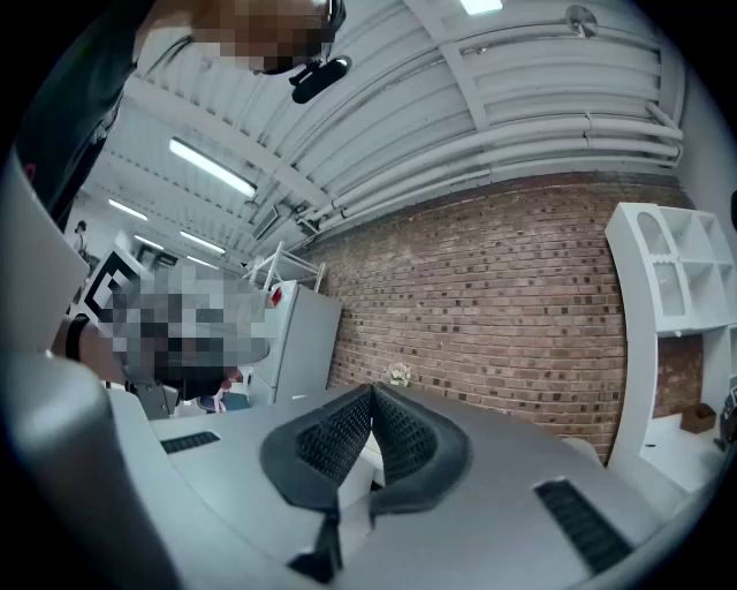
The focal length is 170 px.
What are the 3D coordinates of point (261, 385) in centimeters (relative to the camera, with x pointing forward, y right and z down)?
(126.2, -93.5, 77.1)

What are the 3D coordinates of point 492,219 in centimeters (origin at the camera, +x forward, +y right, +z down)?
(115.7, 96.0, -60.3)

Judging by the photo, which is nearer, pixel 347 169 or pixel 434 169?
pixel 434 169

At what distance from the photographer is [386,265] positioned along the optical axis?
1.69 meters

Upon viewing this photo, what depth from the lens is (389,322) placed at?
57.15 inches

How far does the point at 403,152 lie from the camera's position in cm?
153.9

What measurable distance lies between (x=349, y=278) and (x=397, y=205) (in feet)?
3.27

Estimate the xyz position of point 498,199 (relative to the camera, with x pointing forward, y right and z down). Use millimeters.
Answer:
(1162, 1060, -800)

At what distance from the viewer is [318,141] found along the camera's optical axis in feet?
5.01

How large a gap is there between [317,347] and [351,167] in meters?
2.06

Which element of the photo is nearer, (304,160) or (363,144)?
(363,144)

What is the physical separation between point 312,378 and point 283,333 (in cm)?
51.1

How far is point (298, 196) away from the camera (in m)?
2.42

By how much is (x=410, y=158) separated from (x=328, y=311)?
6.036 ft

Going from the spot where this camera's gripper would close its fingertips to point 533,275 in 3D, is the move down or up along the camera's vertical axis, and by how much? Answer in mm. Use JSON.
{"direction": "up", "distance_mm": 179}

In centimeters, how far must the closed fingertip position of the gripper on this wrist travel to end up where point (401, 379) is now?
108.5

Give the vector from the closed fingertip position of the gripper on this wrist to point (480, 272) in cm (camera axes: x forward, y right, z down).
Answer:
(100.4, 78.1, -21.7)

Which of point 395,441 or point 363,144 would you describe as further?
point 363,144

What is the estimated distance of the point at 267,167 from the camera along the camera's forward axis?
5.392 feet

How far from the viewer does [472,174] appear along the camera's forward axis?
1.19 meters

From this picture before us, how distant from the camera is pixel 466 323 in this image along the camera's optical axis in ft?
3.50

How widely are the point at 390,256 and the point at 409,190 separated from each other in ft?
2.25

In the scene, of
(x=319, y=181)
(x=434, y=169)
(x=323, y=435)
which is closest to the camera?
(x=323, y=435)

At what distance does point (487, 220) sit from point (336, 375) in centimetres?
192.4

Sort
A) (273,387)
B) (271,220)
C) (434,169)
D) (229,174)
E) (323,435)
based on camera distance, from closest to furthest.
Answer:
(323,435) → (273,387) → (434,169) → (229,174) → (271,220)

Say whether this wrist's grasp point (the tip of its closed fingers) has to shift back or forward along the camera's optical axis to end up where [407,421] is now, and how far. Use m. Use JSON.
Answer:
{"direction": "back", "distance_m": 0.036}

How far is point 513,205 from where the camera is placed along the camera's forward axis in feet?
3.51
